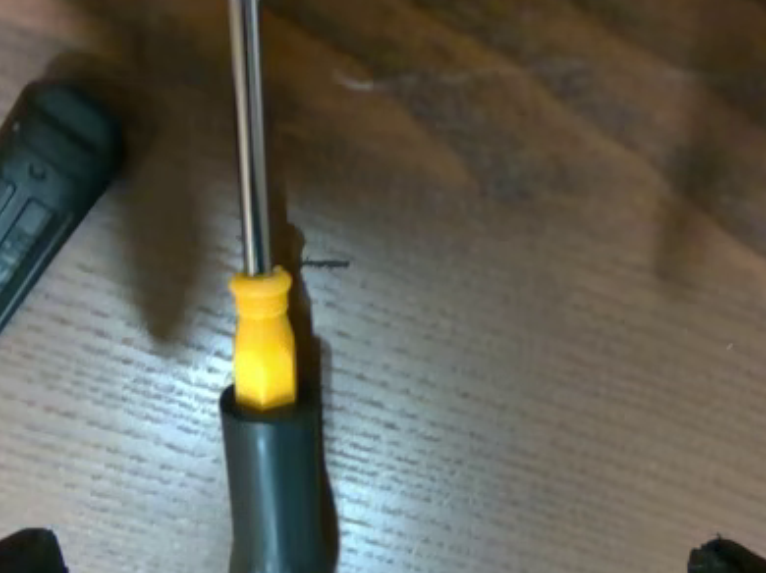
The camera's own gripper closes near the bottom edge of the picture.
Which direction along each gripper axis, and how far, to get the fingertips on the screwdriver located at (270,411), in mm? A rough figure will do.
left 19 millimeters, up 11 millimeters, forward 27 millimeters
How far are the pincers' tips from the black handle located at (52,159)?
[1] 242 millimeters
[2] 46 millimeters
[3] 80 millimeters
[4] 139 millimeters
[3] 80 millimeters
